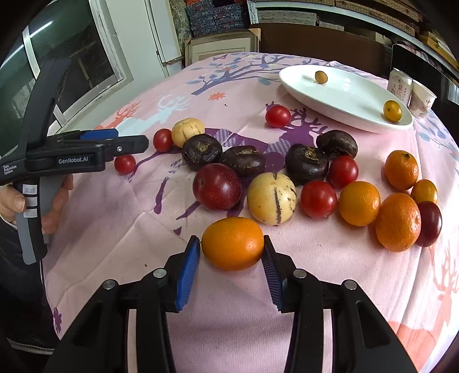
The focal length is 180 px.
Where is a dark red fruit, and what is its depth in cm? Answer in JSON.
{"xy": [217, 188], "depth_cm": 12.9}
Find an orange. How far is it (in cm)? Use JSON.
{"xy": [233, 244], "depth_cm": 10.0}
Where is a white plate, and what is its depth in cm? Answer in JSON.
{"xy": [349, 99], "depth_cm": 23.2}
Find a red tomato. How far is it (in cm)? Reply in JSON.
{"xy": [318, 193], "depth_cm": 11.9}
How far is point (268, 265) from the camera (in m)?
0.093
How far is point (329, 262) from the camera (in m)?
0.110
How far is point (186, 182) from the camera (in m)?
0.177
